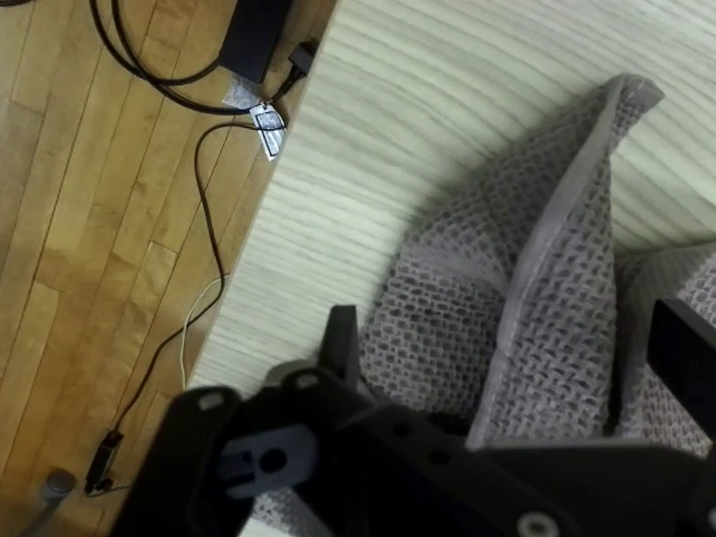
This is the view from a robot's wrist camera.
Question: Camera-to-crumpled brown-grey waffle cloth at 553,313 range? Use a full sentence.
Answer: The distance from the camera to the crumpled brown-grey waffle cloth at 553,313 is 161 mm.

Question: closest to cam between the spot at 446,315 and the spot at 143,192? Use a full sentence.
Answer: Comparing the spot at 446,315 with the spot at 143,192, the nearer to the camera is the spot at 446,315.

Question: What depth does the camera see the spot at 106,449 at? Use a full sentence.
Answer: Seen from the camera, the spot at 106,449 lies at a depth of 1222 mm.

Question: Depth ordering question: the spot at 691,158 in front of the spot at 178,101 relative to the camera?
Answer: yes

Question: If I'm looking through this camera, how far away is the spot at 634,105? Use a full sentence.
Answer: The distance from the camera to the spot at 634,105 is 183 mm.

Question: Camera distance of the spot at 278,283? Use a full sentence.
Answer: The depth of the spot at 278,283 is 234 mm.

